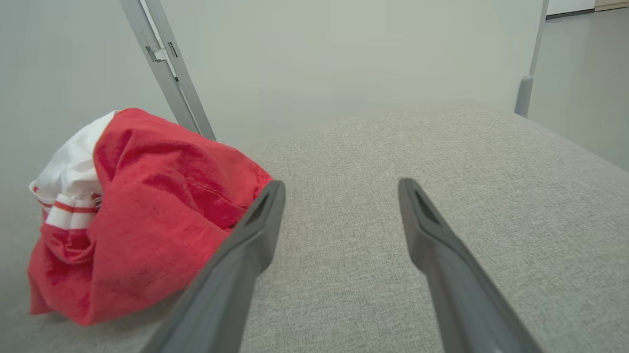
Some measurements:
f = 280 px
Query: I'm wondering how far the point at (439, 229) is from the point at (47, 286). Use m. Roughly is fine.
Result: 0.23
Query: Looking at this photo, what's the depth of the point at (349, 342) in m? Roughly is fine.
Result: 0.18
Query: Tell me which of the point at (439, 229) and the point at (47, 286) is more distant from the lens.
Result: point at (47, 286)
